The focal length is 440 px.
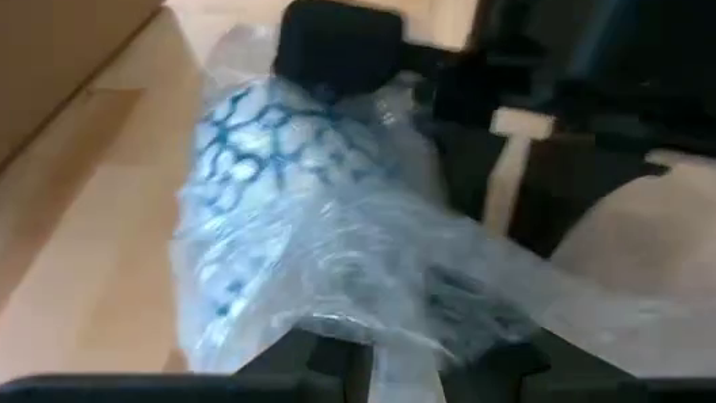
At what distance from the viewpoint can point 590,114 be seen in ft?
0.40

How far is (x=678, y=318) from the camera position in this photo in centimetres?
17.8

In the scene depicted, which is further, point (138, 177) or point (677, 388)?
point (138, 177)

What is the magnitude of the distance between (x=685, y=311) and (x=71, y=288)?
0.28 m

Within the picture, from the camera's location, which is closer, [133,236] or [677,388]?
[677,388]

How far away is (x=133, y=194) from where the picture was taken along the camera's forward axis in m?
0.24

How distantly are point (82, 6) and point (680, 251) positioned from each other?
1.244 ft

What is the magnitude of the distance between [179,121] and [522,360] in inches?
10.52

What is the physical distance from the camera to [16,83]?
263 millimetres

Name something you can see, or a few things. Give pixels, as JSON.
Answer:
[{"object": "bubble wrap", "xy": [403, 372]}, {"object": "mug", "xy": [278, 162]}]

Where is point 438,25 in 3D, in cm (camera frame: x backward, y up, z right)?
(-32.1, 12.9, 5.9)

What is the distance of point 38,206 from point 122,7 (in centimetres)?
17.0

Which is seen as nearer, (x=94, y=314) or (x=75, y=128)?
(x=94, y=314)

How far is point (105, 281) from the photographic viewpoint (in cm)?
21.2

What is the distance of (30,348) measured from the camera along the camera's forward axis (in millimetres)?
194

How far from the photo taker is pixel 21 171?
0.862 feet

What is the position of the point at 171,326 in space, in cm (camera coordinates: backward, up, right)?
(-19.5, -5.6, -8.3)

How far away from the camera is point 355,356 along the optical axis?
2.54 inches
